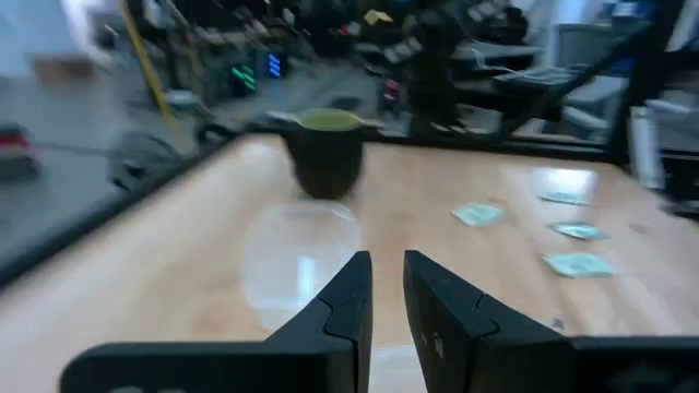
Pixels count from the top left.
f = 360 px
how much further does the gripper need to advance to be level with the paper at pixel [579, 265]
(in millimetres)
227 millimetres
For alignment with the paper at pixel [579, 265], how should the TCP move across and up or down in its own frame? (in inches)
9.0 inches right and 5.3 inches down
